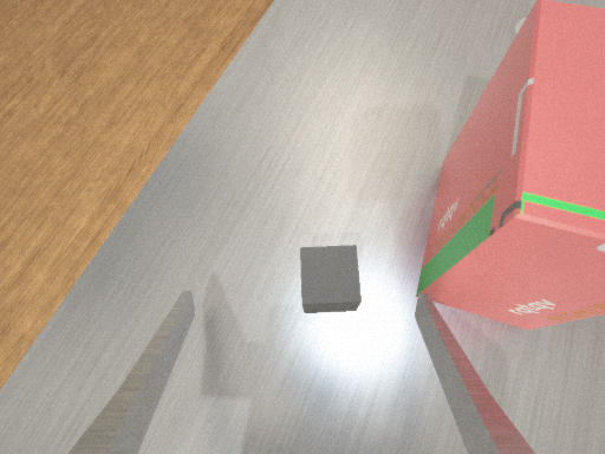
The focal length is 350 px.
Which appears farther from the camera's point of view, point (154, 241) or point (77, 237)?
point (77, 237)

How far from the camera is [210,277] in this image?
0.15 m

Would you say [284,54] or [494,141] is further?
[284,54]

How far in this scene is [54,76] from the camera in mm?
1388

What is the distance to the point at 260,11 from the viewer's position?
1478 millimetres

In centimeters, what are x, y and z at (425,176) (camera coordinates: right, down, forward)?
(5.7, -2.3, 16.2)

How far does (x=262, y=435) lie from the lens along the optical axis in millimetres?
125

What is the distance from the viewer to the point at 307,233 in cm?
15.4

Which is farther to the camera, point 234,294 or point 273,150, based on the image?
point 273,150

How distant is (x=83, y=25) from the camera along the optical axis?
4.909 ft

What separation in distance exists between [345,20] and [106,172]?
121.7 cm

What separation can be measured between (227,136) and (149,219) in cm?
5.5

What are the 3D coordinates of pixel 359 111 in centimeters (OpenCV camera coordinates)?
(2.9, -5.9, 17.8)

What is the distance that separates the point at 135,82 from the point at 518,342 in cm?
154.8

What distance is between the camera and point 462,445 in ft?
0.40

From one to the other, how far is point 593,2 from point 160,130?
4.187 feet

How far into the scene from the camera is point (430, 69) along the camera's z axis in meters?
0.19
